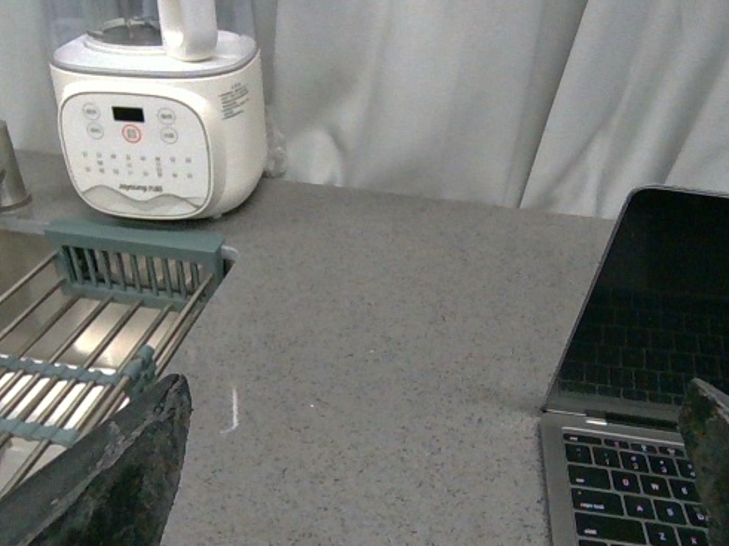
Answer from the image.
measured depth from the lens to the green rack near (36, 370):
56.5 centimetres
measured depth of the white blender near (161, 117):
57.0 centimetres
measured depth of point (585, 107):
66.1 centimetres
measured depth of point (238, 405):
43.5 centimetres
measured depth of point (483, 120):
68.4 centimetres
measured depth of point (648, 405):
41.0 centimetres
